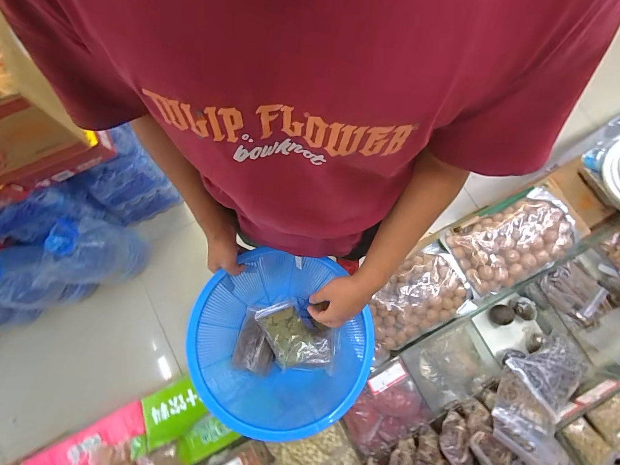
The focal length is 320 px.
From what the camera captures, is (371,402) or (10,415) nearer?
(371,402)

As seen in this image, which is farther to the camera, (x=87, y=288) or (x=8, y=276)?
(x=87, y=288)

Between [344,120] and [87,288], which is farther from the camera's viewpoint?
[87,288]

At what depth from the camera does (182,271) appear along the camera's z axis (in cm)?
145.9

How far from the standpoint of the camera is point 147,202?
4.455 ft

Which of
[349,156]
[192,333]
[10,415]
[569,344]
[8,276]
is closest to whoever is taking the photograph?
[349,156]

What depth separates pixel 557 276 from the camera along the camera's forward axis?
2.827 feet

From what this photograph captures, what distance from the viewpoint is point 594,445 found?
2.139ft

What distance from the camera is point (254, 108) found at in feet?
0.808

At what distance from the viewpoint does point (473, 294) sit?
820 millimetres

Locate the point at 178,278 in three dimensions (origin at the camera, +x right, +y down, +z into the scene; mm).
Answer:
(-596, 211, 1447)

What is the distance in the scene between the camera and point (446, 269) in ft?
2.709

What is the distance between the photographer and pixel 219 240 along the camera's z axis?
0.601 m

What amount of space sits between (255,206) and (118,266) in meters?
1.133

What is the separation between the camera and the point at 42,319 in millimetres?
1516

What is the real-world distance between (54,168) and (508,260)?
1243 mm

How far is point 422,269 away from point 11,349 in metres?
1.734

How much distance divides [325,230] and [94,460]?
0.781 metres

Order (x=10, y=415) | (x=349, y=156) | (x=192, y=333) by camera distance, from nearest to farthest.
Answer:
1. (x=349, y=156)
2. (x=192, y=333)
3. (x=10, y=415)

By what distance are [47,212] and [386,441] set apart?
1230 mm

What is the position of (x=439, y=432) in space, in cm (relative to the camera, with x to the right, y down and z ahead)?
(29.5, 45.6, 72.5)

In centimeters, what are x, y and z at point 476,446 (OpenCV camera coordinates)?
(32.9, 42.2, 62.9)

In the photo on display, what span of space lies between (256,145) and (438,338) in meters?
0.723
